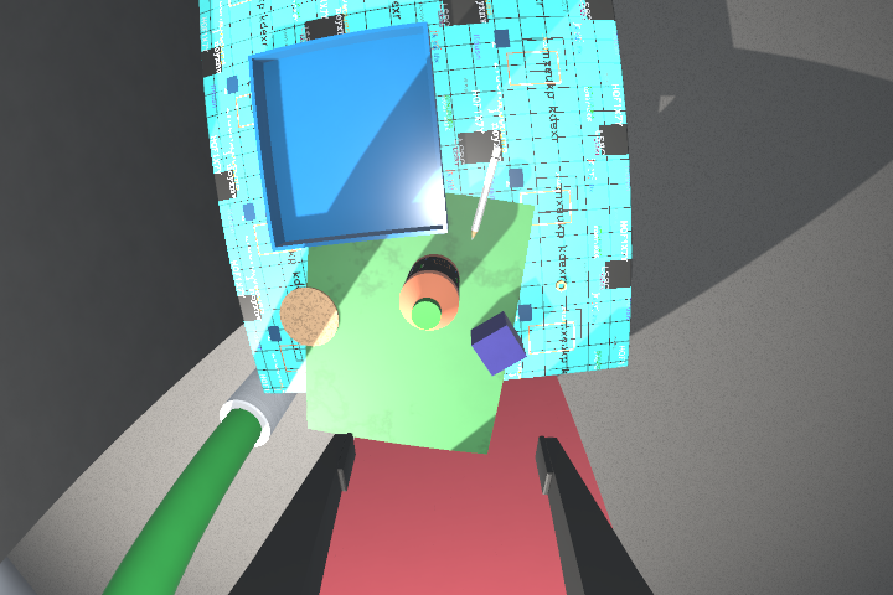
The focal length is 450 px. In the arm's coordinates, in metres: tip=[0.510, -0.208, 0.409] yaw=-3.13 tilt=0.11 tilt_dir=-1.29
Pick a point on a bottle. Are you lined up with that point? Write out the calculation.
Bottle: pixel (430, 293)
Going straight down, the gripper lands at: (459, 226)
Offset right in the picture ≈ -0.027 m
Offset up in the picture ≈ -0.051 m
Picture right, in the arm's axes = (cos(yaw), sin(yaw)) = (cos(-3.13), sin(-3.13)) = (-1.000, -0.012)
Picture up, in the arm's axes = (-sin(yaw), cos(yaw)) = (0.012, -1.000)
Move = offset right · picture right + offset up · picture up = -0.027 · (-1.000, -0.012) + (-0.051) · (0.012, -1.000) = (0.026, 0.051) m
New position = tip + move = (0.510, -0.208) + (0.026, 0.051) = (0.536, -0.157) m
Distance to move = √(0.026² + 0.051²) = 0.057 m
Lined up (within 0.02 m)? 0.057 ≥ 0.02, so no
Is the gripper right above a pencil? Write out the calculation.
Pencil: pixel (485, 191)
Going straight down, the gripper lands at: (459, 226)
Offset right in the picture ≈ 0.031 m
Offset up in the picture ≈ 0.046 m
Picture right, in the arm's axes = (cos(yaw), sin(yaw)) = (cos(-3.13), sin(-3.13)) = (-1.000, -0.012)
Picture up, in the arm's axes = (-sin(yaw), cos(yaw)) = (0.012, -1.000)
Move = offset right · picture right + offset up · picture up = 0.031 · (-1.000, -0.012) + 0.046 · (0.012, -1.000) = (-0.030, -0.046) m
New position = tip + move = (0.510, -0.208) + (-0.030, -0.046) = (0.480, -0.254) m
Distance to move = √((-0.030)² + (-0.046)²) = 0.055 m
Lined up (within 0.02 m)? 0.055 ≥ 0.02, so no
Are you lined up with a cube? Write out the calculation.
Cube: pixel (497, 343)
Going straight down, the gripper lands at: (459, 226)
Offset right in the picture ≈ 0.050 m
Offset up in the picture ≈ -0.135 m
Picture right, in the arm's axes = (cos(yaw), sin(yaw)) = (cos(-3.13), sin(-3.13)) = (-1.000, -0.012)
Picture up, in the arm's axes = (-sin(yaw), cos(yaw)) = (0.012, -1.000)
Move = offset right · picture right + offset up · picture up = 0.050 · (-1.000, -0.012) + (-0.135) · (0.012, -1.000) = (-0.052, 0.134) m
New position = tip + move = (0.510, -0.208) + (-0.052, 0.134) = (0.458, -0.074) m
Distance to move = √((-0.052)² + 0.134²) = 0.144 m
Lined up (within 0.02 m)? 0.144 ≥ 0.02, so no
